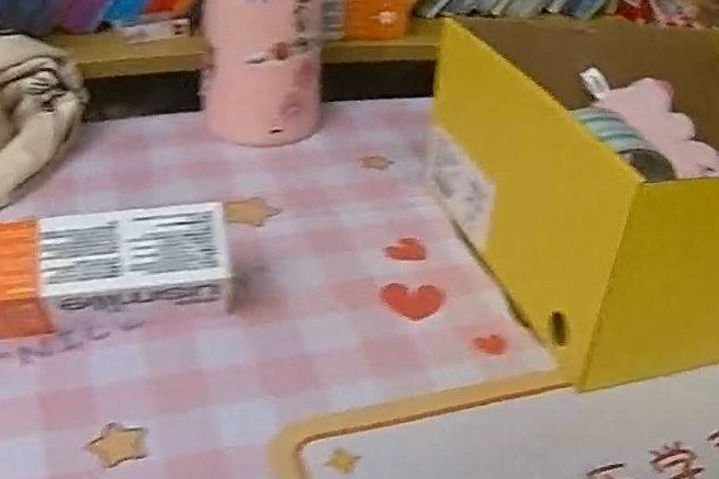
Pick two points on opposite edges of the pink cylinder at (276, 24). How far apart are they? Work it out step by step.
True size ≈ 8.2 cm
Edge pixels: (204, 23), (321, 26)
Size in the image = √((321 − 204)² + (26 − 23)²) = 117 px
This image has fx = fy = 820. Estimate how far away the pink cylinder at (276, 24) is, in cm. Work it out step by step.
Depth = focal length × true size ÷ size in the image = 820 × 8.2 ÷ 117 = 57.5 cm
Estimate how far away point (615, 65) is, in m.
0.537
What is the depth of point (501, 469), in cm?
35.5
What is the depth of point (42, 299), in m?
0.359
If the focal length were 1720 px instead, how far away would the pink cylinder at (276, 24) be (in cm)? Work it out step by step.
Depth = focal length × true size ÷ size in the image = 1720 × 8.2 ÷ 117 = 120.5 cm
